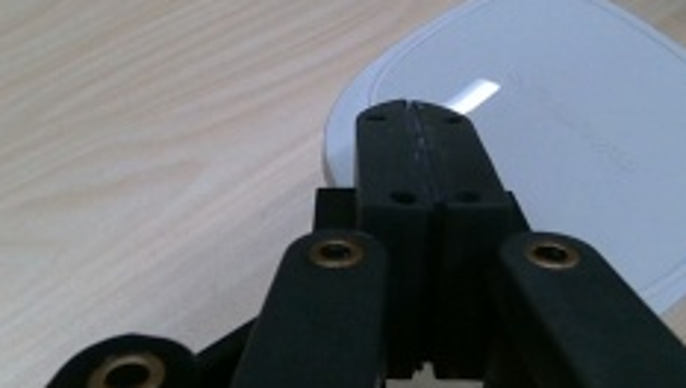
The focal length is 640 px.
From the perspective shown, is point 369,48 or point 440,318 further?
point 369,48

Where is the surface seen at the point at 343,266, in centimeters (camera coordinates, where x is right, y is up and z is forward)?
(0.0, -0.8, 7.3)

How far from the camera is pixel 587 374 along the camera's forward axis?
5.4 cm

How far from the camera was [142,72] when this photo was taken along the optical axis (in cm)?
27.5

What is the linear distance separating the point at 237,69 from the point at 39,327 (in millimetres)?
129

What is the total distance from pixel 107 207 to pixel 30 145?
44mm

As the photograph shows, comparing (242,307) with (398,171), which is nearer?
(398,171)

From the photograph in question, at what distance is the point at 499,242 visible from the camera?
0.08m

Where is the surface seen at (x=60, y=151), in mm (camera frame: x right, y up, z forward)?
(-110, 17, 251)

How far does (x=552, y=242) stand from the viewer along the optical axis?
7.0cm

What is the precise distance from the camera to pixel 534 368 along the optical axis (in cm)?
6.3

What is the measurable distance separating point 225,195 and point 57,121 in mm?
77

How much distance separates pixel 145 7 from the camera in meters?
0.30

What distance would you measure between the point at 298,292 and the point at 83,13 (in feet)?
0.87

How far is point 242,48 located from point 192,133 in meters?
0.05

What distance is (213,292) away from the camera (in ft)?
0.74

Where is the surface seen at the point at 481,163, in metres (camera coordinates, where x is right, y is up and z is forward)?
(0.019, 0.004, 0.086)

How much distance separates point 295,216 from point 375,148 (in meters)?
0.15

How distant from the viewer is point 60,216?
0.776 feet

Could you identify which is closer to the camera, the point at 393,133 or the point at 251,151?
the point at 393,133

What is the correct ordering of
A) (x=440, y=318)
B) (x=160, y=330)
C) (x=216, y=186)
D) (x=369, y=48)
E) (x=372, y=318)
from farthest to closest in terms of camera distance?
(x=369, y=48), (x=216, y=186), (x=160, y=330), (x=440, y=318), (x=372, y=318)

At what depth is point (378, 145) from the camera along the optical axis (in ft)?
0.31

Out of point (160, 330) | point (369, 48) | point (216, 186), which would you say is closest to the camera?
point (160, 330)
